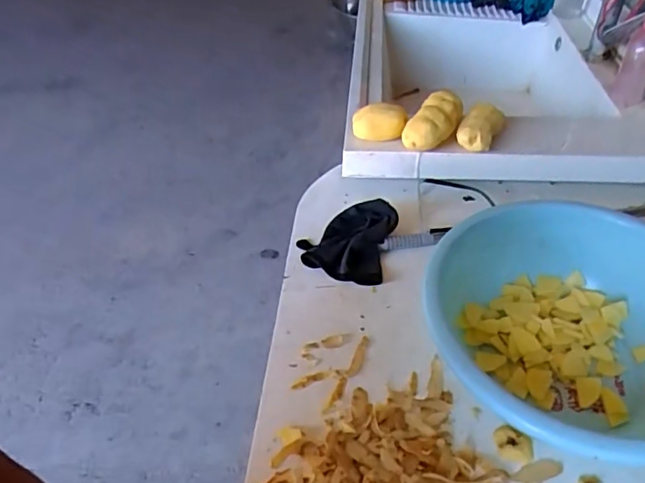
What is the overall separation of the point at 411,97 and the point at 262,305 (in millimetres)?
835

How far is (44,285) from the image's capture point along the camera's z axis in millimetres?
1922

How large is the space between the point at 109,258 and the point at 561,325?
1.758 meters

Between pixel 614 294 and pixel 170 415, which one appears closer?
pixel 614 294

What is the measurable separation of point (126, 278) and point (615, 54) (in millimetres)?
1673

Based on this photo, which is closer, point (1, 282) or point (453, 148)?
point (453, 148)

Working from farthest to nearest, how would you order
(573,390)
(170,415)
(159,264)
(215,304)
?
(159,264) → (215,304) → (170,415) → (573,390)

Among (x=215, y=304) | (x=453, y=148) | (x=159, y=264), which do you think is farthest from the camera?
(x=159, y=264)

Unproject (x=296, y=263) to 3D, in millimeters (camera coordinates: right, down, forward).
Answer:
(-37, 33, 761)

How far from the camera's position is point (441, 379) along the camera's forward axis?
60.3cm

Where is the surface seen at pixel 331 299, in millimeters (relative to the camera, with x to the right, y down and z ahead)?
(13, 81, 715)

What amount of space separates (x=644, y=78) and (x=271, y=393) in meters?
0.874

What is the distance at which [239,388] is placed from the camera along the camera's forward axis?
1.489m

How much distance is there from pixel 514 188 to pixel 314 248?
0.361 meters

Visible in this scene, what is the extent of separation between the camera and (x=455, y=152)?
0.799m

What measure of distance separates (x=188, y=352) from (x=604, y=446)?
1.403 metres

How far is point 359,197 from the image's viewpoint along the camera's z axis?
34.73 inches

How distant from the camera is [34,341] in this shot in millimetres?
1740

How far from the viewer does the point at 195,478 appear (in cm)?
134.7

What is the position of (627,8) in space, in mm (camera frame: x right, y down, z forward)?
(623, -476, 1011)

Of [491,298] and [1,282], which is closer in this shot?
[491,298]

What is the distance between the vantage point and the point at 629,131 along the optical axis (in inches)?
35.79

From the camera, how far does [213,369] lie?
1569 millimetres
